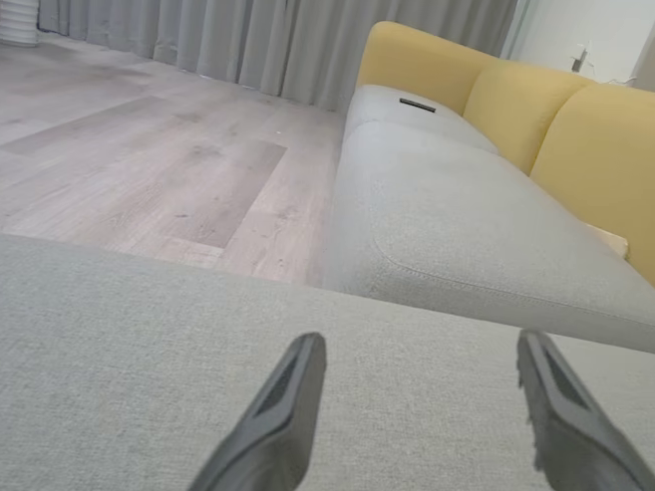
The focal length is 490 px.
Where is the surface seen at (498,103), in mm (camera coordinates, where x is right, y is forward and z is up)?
(752, 2130, 631)

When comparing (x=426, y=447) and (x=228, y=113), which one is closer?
(x=426, y=447)

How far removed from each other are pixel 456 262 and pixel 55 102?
2025mm

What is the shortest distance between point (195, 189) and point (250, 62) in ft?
7.449

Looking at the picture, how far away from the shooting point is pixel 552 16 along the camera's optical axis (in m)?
2.654

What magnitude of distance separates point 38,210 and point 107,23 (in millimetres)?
2800

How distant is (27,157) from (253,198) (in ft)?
2.073

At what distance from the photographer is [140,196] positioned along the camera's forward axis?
4.927 feet

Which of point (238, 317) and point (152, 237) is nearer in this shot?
point (238, 317)

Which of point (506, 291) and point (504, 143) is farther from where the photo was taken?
point (504, 143)

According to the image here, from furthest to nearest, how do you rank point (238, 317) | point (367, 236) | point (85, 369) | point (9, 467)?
point (367, 236), point (238, 317), point (85, 369), point (9, 467)

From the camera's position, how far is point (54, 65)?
9.124 feet

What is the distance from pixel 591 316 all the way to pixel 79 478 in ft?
2.108

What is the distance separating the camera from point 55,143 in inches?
68.33

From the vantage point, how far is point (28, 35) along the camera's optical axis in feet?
9.869

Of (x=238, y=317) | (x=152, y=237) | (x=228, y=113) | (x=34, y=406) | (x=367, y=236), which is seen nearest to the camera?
(x=34, y=406)

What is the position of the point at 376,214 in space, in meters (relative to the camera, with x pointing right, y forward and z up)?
(0.078, 0.784, 0.049)

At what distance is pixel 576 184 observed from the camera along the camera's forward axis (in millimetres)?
1279

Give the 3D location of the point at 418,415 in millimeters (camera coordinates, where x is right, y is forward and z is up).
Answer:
(56, 295, -108)

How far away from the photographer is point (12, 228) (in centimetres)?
118.2

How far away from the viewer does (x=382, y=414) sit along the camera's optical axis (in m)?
0.291

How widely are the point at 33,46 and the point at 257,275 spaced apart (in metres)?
2.588

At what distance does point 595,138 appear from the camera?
4.078ft
